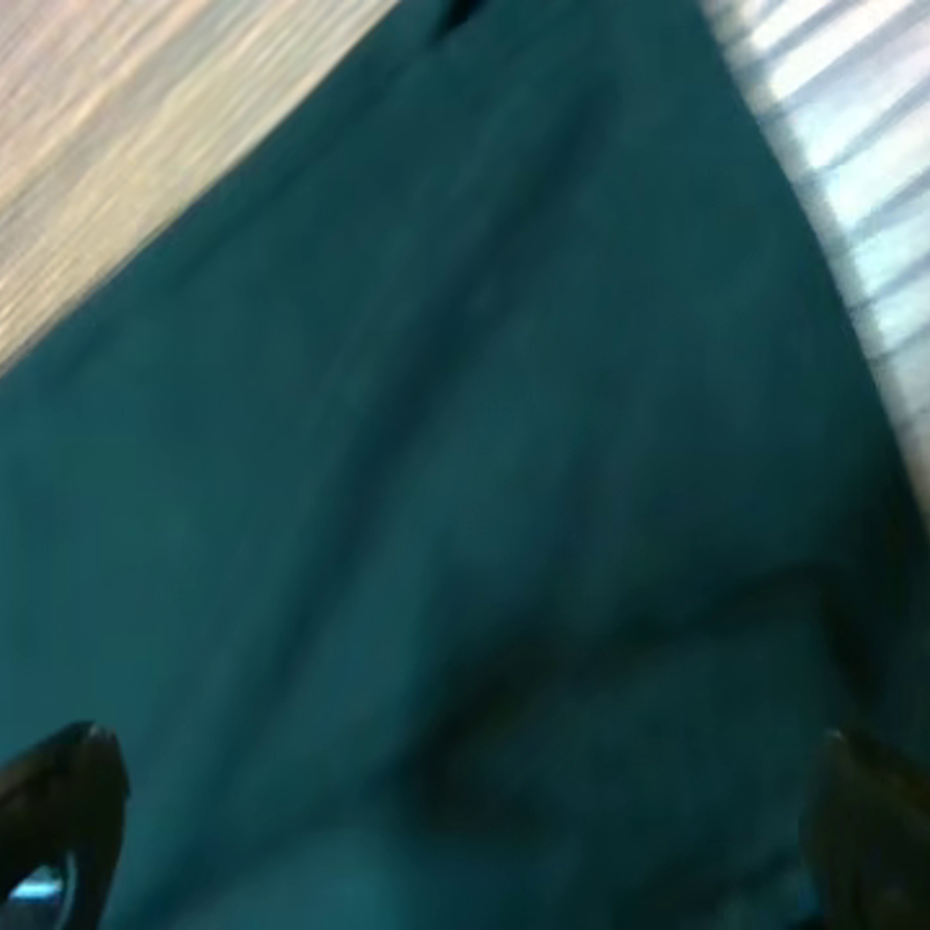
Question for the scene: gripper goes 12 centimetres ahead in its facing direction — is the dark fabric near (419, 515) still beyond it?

no

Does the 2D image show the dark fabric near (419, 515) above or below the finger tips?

above

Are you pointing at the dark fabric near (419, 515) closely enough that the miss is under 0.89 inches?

yes

